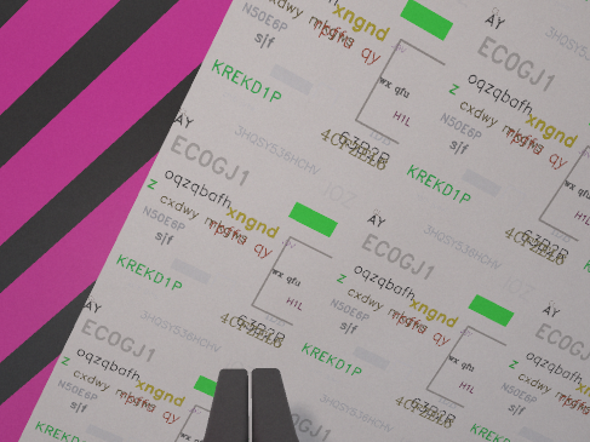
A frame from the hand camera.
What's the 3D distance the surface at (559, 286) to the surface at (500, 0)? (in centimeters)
8.4 centimetres
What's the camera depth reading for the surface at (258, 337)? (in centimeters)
16.6 centimetres
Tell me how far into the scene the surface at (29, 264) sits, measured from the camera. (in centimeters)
15.4 centimetres
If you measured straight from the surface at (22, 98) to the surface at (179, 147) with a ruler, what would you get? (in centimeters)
4.4 centimetres
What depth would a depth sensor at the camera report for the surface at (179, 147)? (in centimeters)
15.0 centimetres
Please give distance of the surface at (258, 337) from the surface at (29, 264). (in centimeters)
7.0 centimetres
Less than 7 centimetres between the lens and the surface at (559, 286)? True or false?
False
